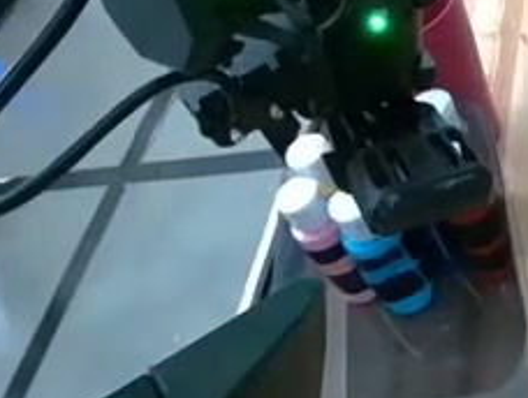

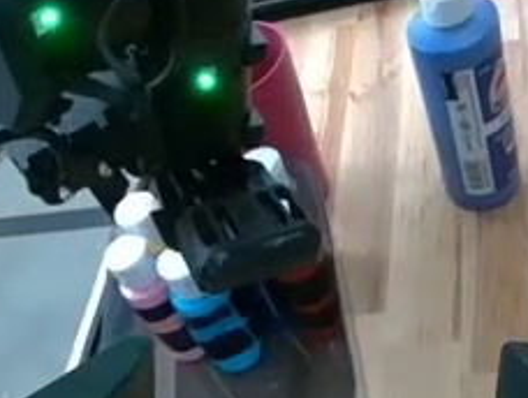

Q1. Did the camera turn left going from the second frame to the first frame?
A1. yes

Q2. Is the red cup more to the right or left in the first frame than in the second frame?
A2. right

